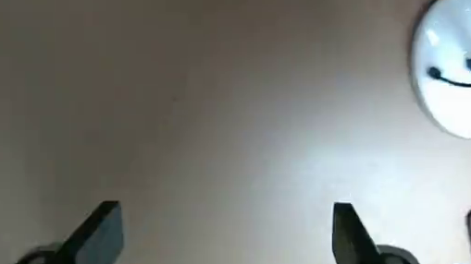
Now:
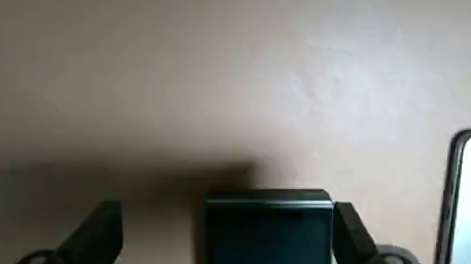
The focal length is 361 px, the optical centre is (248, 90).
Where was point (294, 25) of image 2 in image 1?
[359, 185]
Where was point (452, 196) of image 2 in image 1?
out of view
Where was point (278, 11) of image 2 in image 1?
[346, 181]
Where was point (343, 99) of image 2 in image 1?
[400, 218]
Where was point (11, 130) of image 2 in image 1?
out of view
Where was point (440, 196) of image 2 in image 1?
out of view
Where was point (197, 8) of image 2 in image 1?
[297, 200]
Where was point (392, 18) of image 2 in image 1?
[412, 157]
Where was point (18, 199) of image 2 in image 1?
out of view
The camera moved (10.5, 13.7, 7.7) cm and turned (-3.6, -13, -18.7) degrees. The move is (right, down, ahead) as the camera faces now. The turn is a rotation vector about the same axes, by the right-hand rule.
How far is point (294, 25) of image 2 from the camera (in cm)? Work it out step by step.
Match in image 1: (359, 185)
Lens distortion: small
Without the rotation = (359, 185) rotated by (3.6, 13, 18.7) degrees = (415, 215)
Shift in y = 215 - 25 = 190 px
Pixels from centre = 215 - 90 = 125 px
Depth = (focal length * move down - pixels from centre * move ahead) / shift = (361 * 13.7 - 125 * 7.7) / 190 = (4945.7 - 962.5) / 190 = 3983.2 / 190 = 21.0 cm
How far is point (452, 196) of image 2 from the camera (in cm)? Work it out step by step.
Match in image 1: out of view, so can't triangulate
Estimated depth ~ 21.6 cm
